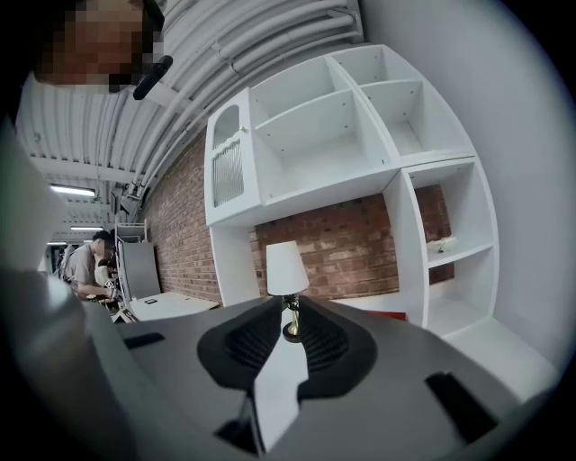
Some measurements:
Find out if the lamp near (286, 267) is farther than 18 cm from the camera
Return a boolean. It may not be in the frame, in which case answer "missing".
True
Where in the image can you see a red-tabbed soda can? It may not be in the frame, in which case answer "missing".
missing
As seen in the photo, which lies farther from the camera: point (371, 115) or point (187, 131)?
point (187, 131)
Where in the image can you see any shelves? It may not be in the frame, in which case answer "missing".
(360, 125)
